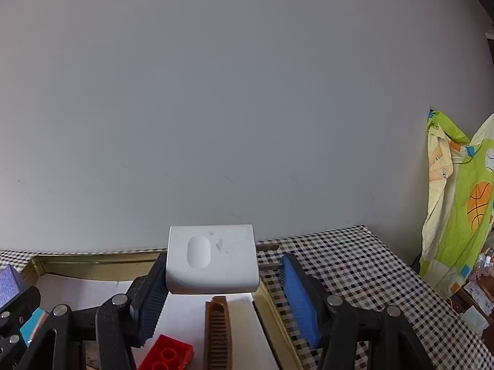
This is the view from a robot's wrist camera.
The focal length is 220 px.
The real width of the white charger is roughly 4 cm.
Of the white paper liner and the comb, the lower depth value goes to the comb.
The estimated depth of the white charger from the camera is 10 cm.
